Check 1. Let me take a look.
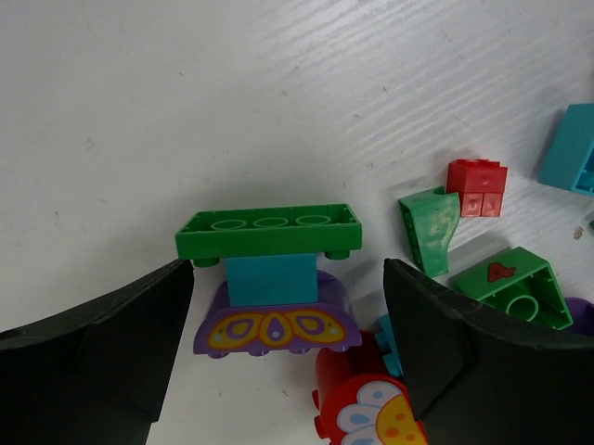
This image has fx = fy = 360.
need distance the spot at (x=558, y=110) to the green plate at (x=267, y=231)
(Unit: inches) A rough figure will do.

5 in

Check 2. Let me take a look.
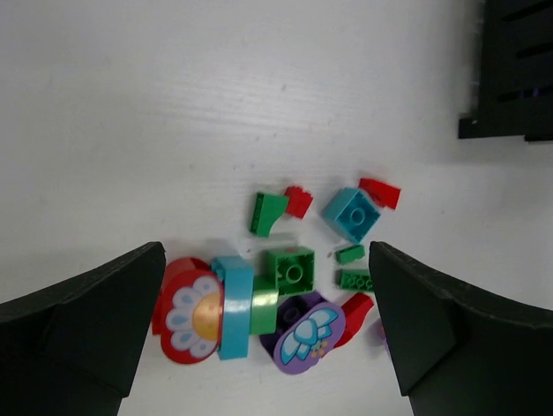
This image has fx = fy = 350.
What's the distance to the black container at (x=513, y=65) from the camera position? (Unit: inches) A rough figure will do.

11 in

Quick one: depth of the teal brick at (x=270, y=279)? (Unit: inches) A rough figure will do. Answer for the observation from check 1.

5 in

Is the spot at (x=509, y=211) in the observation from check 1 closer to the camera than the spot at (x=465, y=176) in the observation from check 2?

Yes

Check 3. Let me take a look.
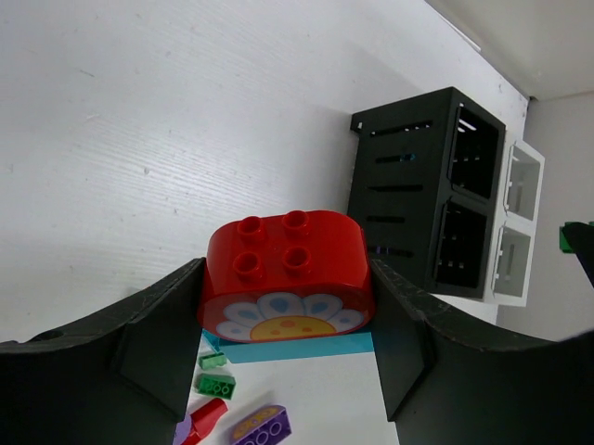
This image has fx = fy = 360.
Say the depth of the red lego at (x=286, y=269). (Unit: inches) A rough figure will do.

4 in

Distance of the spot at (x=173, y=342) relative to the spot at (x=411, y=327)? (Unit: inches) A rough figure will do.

3 in

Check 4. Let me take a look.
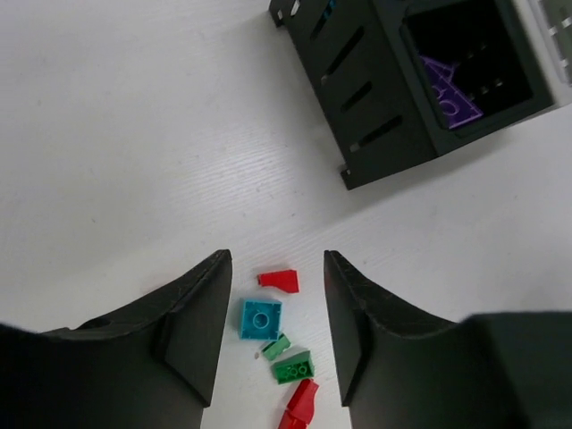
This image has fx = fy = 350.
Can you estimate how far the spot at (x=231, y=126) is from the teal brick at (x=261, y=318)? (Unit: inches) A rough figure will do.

7 in

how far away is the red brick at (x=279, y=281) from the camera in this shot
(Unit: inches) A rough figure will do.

12 in

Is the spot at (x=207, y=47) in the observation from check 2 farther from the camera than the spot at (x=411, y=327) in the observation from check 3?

Yes

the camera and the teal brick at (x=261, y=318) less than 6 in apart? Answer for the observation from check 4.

No

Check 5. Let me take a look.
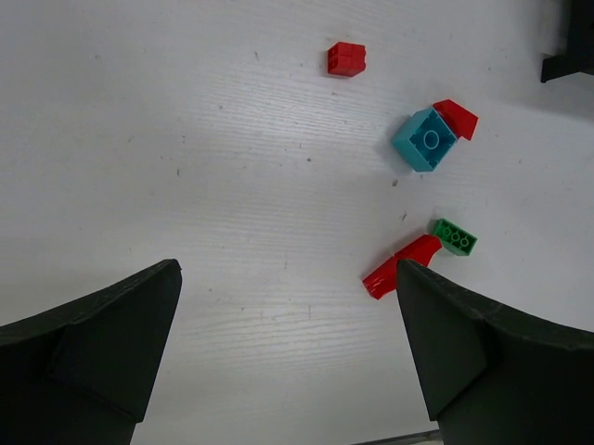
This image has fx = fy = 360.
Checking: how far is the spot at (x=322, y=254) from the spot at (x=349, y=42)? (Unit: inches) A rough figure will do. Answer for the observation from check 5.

6 in

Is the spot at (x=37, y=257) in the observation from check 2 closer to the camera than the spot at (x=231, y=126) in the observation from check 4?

Yes

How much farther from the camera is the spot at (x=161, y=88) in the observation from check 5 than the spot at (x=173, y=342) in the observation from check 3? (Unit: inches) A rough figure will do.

4 in

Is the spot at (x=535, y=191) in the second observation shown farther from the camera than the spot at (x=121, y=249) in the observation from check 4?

Yes

